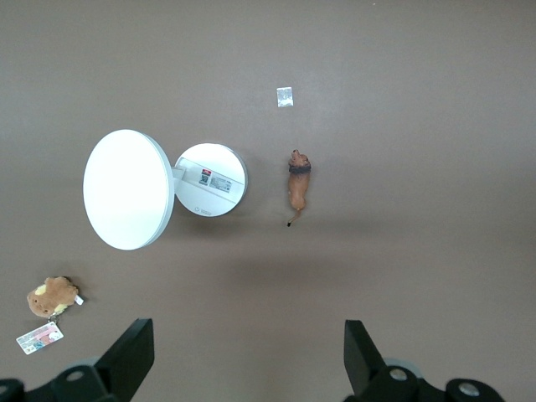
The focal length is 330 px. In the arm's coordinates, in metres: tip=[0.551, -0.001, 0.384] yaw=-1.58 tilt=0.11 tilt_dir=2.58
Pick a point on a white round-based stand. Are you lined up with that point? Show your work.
White round-based stand: pixel (131, 180)
Going straight down, the gripper lands at: (278, 198)
Gap right in the image: about -0.134 m
Gap up in the image: about 0.060 m
Image right, in the arm's axes = (cos(yaw), sin(yaw)) = (cos(-1.58), sin(-1.58)) = (-0.009, -1.000)
Image up, in the arm's axes = (-sin(yaw), cos(yaw)) = (1.000, -0.009)
Move = gap right * image right + gap up * image up = -0.134 * (-0.009, -1.000) + 0.060 * (1.000, -0.009) = (0.061, 0.133) m
Goal = tip + move = (0.551, -0.001) + (0.061, 0.133) = (0.612, 0.132) m
Distance to move = sqrt(0.061^2 + 0.133^2) = 0.146 m
Lined up (within 0.02 m)? 0.146 >= 0.02, so no
